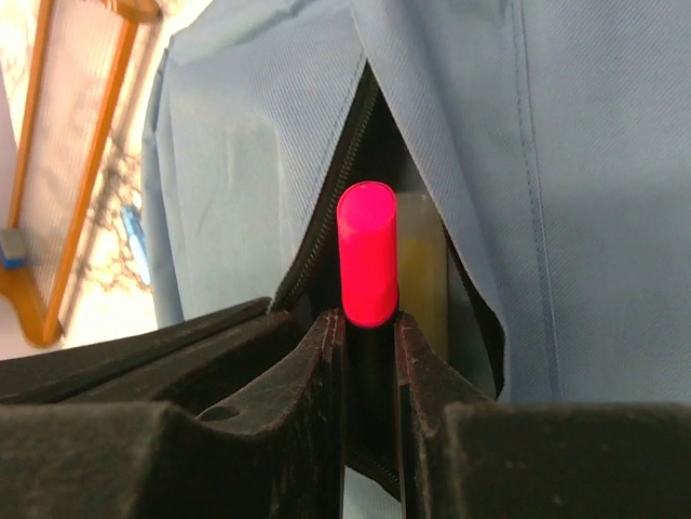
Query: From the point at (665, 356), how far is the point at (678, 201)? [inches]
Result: 2.0 in.
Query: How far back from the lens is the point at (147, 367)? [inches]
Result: 4.7 in.
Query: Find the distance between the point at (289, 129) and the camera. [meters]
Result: 0.168 m.
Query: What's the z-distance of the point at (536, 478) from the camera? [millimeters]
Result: 29 mm.
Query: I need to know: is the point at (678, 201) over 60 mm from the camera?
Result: Yes.
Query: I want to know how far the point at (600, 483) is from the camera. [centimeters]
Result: 2.8 cm.
